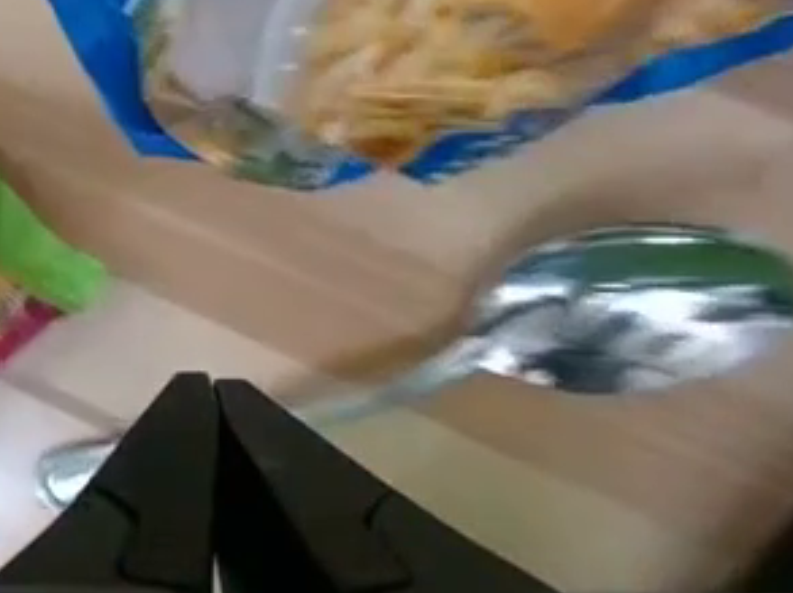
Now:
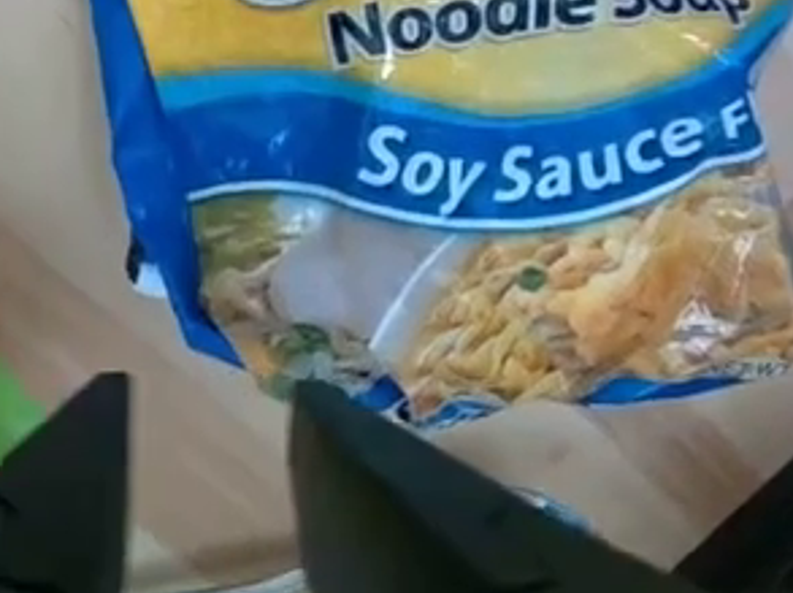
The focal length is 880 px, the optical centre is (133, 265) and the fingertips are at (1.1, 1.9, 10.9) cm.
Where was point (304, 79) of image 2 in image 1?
out of view
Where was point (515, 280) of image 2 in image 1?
out of view
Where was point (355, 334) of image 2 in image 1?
[242, 95]
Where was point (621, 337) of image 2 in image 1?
[608, 3]
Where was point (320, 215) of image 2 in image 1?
out of view
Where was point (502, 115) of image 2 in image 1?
out of view
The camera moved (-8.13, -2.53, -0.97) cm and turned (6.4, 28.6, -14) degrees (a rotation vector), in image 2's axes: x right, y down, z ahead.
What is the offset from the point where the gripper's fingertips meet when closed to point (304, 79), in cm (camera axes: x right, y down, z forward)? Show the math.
Same point in image 1: out of view, so can't triangulate
Depth by eye ~ 13.7 cm
Right of the camera = (x - centre x) * depth / focal length = (304 - 133) * 13.7 / 880 = 2.7 cm
Down from the camera = (y - centre y) * depth / focal length = (79 - 265) * 13.7 / 880 = -2.9 cm
Offset = (right, down, depth) - fingertips = (2.7, -2.9, 13.7) - (1.1, 1.9, 10.9) = (1.6, -4.8, 2.8) cm
Would closing now pinch that exact spot? no
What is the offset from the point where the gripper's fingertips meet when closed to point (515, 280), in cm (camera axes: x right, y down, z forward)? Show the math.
Same point in image 1: out of view, so can't triangulate
Depth by eye ~ 14.3 cm
Right of the camera = (x - centre x) * depth / focal length = (515 - 133) * 14.3 / 880 = 6.2 cm
Down from the camera = (y - centre y) * depth / focal length = (280 - 265) * 14.3 / 880 = 0.2 cm
Offset = (right, down, depth) - fingertips = (6.2, 0.2, 14.3) - (1.1, 1.9, 10.9) = (5.1, -1.7, 3.4) cm
Would closing now pinch that exact spot? no
